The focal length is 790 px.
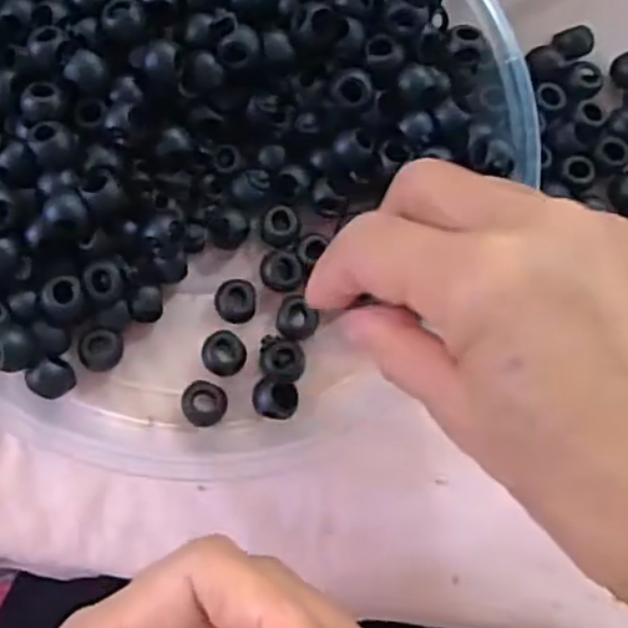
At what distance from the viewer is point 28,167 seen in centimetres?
26.1

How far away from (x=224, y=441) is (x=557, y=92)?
18.5 centimetres

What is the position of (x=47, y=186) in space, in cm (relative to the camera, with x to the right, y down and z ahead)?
(-9.1, -4.3, 25.9)

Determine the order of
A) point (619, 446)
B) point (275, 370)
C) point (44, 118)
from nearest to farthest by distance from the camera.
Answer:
point (619, 446) → point (44, 118) → point (275, 370)

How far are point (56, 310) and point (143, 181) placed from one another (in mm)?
54

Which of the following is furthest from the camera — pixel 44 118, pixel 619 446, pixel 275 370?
pixel 275 370

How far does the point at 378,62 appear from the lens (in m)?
0.280

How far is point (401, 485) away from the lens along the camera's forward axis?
0.290 meters

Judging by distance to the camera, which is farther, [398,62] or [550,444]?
[398,62]

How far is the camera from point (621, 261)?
0.197m

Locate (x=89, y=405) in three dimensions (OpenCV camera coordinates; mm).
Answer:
(-79, 32, 276)

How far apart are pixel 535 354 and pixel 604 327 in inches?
0.65

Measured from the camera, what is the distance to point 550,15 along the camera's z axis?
337 mm

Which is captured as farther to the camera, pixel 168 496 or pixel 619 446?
pixel 168 496

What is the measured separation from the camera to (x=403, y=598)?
0.290 meters

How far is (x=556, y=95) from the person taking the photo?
0.316m

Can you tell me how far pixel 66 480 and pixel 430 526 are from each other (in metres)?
0.125

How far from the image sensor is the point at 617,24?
336 mm

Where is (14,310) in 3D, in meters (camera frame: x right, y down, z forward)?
(-0.103, -0.001, 0.264)

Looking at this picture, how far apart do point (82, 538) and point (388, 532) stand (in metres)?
0.104

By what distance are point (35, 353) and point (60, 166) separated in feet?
0.211

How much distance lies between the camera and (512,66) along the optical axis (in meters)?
0.288

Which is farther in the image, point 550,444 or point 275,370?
point 275,370
